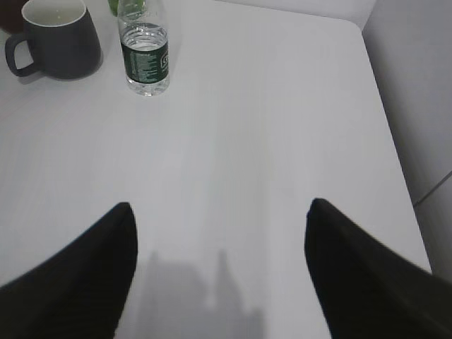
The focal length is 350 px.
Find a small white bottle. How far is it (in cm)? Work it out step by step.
Location: (142, 18)
Edges: (122, 48), (167, 46)
Size in the image = √((167 - 122)² + (48 - 46)²) = 45 px
Real size ≈ 5.5 cm
Depth = focal length × real size / size in the image = 350 × 5.5 / 45 = 42.8 cm
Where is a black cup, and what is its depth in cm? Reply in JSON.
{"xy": [60, 34], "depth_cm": 41.4}
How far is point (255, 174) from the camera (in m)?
0.419
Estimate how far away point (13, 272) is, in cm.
32.2
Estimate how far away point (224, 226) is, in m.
0.372
